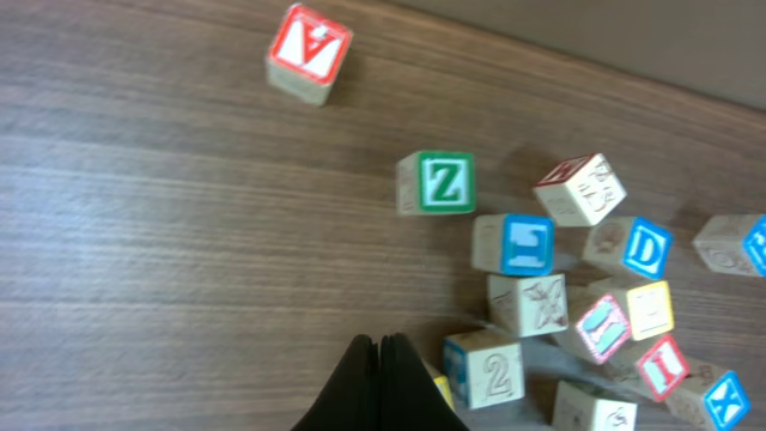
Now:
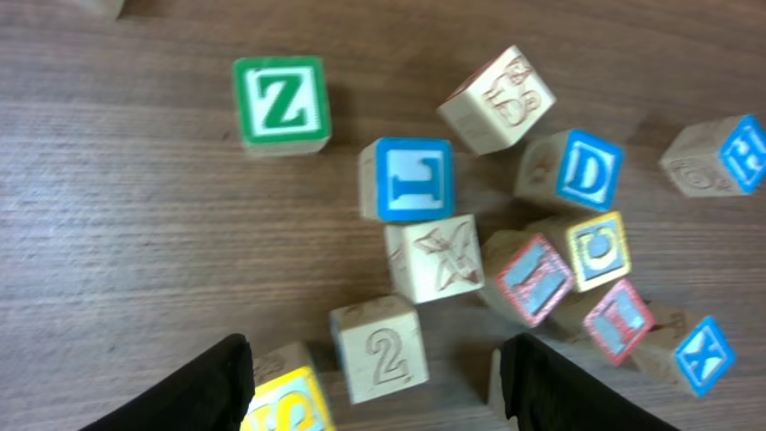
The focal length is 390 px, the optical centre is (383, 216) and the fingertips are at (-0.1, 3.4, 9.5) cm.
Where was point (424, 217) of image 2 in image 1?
[531, 273]
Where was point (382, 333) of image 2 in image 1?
[495, 357]
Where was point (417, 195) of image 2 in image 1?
[527, 257]
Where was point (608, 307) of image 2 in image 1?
[656, 354]
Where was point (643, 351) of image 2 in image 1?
[676, 394]
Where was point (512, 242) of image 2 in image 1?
[585, 296]
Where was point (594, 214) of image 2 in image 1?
[648, 281]
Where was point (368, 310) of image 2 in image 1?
[479, 338]
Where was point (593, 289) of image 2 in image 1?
[644, 339]
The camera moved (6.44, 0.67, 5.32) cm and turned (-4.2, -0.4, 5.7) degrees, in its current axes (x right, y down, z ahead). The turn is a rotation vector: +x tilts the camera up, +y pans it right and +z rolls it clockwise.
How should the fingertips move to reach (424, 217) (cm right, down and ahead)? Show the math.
In image 1: (531, 273)
Lens distortion: small
With the camera's turn undone = (531, 273) rotated by (4.2, 0.4, -5.7) degrees = (537, 229)
Parallax in x = 537 - 424 = 113 px
Pixels from centre = 537 - 383 = 154 px
Depth = (focal length * move right - pixels from centre * move ahead) / parallax = (390 * 6.44 - 154 * 5.32) / 113 = (2511.6 - 819.28) / 113 = 1692.32 / 113 = 15.0 cm
Right of the camera = (x - centre x) * depth / focal length = (424 - 383) * 15.0 / 390 = 1.6 cm
Down from the camera = (y - centre y) * depth / focal length = (217 - 216) * 15.0 / 390 = 0.0 cm
From the fingertips = (right, down, depth) - fingertips = (1.6, 0.0, 15.0) - (-0.1, 3.4, 9.5) = (1.7, -3.4, 5.5) cm
Between the fingers? no
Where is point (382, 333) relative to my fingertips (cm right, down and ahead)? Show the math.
In image 1: (495, 357)
Lens distortion: small
With the camera's turn undone = (495, 357) rotated by (4.2, 0.4, -5.7) degrees = (507, 314)
Parallax in x = 507 - 382 = 125 px
Pixels from centre = 507 - 383 = 124 px
Depth = (focal length * move right - pixels from centre * move ahead) / parallax = (390 * 6.44 - 124 * 5.32) / 125 = (2511.6 - 659.68) / 125 = 1851.92 / 125 = 14.8 cm
Right of the camera = (x - centre x) * depth / focal length = (382 - 383) * 14.8 / 390 = 0.0 cm
Down from the camera = (y - centre y) * depth / focal length = (333 - 216) * 14.8 / 390 = 4.4 cm
From the fingertips = (right, down, depth) - fingertips = (0.0, 4.4, 14.8) - (-0.1, 3.4, 9.5) = (0.1, 1.0, 5.3) cm
Between the fingers? no
